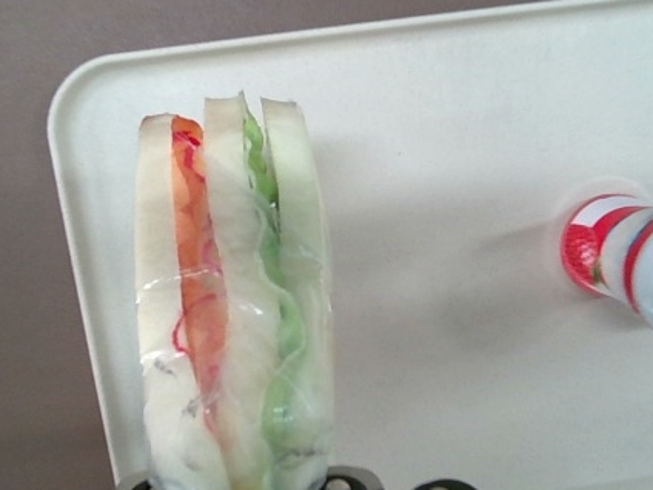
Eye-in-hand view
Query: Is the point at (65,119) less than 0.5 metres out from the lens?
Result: yes
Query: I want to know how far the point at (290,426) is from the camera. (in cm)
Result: I'd say 12.3 centimetres.
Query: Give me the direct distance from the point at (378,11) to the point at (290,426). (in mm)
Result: 209 millimetres
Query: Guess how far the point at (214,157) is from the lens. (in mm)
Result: Looks like 142 millimetres.
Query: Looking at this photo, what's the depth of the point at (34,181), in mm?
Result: Around 270 millimetres.
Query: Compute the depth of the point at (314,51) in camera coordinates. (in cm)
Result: The camera is 27.0 centimetres from the point at (314,51).
